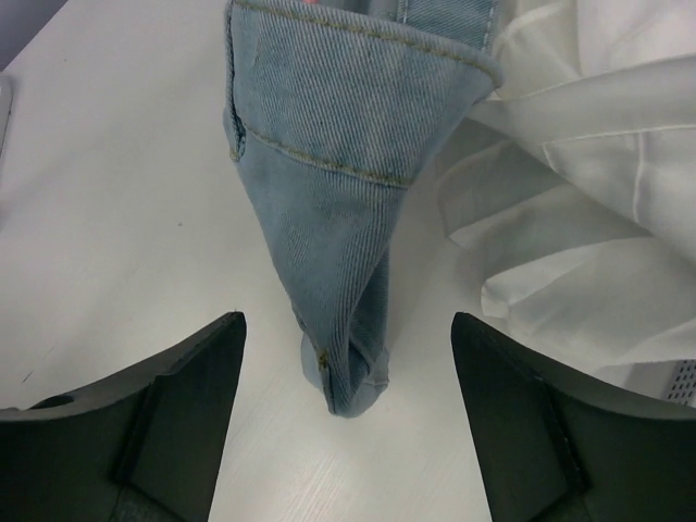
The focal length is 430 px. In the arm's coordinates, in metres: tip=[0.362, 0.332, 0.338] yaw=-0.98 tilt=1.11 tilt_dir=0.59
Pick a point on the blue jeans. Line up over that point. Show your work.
Blue jeans: at (344, 100)
Going straight down, the gripper lands at: (347, 321)
Gap right in the picture ≈ 0.000 m
Gap up in the picture ≈ 0.056 m
Picture right, in the arm's axes = (cos(yaw), sin(yaw)) = (cos(-0.98), sin(-0.98)) = (0.557, -0.830)
Picture up, in the arm's axes = (-sin(yaw), cos(yaw)) = (0.830, 0.557)
Move = gap right × picture right + gap up × picture up = 0.000 × (0.557, -0.830) + 0.056 × (0.830, 0.557) = (0.046, 0.031) m
New position = tip + move = (0.362, 0.332) + (0.046, 0.031) = (0.408, 0.363) m
Distance to move = √(0.046² + 0.031²) = 0.055 m
Lined up to begin with (within 0.02 m)? 0.055 ≥ 0.02, so no
